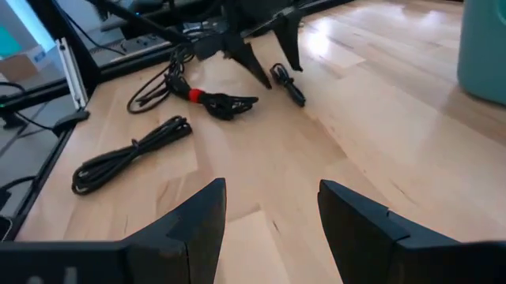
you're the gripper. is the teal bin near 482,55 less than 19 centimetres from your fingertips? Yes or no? no
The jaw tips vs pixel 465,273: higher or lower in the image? higher
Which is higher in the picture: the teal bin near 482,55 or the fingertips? the teal bin near 482,55
